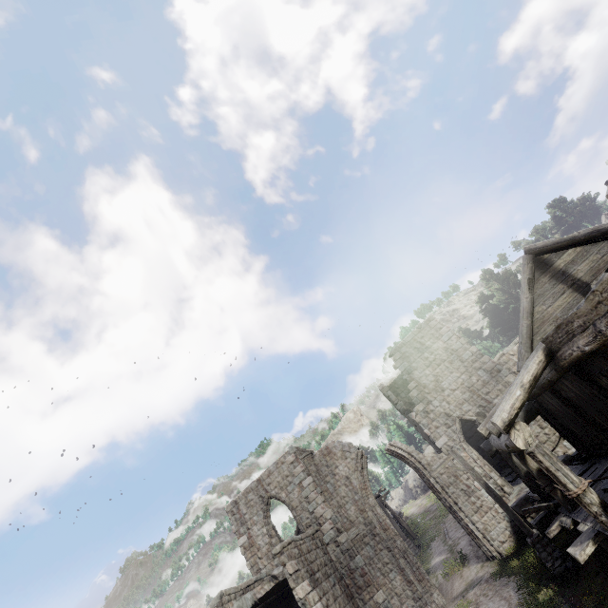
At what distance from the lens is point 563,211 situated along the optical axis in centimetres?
5844

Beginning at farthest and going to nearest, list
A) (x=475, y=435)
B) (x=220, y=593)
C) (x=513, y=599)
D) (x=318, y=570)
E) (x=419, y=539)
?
(x=419, y=539)
(x=475, y=435)
(x=318, y=570)
(x=220, y=593)
(x=513, y=599)

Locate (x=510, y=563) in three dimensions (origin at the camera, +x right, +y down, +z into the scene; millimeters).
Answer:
(8958, 11265, 13180)

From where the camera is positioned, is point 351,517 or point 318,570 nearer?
point 318,570

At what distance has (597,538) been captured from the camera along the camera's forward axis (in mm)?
6469

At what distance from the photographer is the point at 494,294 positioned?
163 feet

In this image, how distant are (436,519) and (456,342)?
20.5 meters

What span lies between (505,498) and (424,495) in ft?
142

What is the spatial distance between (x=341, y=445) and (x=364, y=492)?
9.41 ft

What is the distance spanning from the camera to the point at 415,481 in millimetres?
57438

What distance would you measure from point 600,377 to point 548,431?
12.4 meters

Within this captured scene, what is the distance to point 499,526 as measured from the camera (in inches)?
592

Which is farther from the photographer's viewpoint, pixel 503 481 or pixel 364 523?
pixel 364 523

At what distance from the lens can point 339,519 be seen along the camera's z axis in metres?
17.4

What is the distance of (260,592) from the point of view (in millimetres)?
12820

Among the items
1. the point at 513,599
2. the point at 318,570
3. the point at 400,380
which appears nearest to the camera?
the point at 513,599

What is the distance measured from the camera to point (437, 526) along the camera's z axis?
2678 cm

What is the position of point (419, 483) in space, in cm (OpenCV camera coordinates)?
(2145, 3328, 5650)

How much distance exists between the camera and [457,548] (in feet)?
62.6

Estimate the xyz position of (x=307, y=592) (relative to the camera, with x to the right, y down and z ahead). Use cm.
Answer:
(14, 1186, 1250)

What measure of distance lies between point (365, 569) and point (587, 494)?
1386cm

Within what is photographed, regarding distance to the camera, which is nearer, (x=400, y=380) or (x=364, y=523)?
(x=364, y=523)

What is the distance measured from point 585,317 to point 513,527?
1474cm
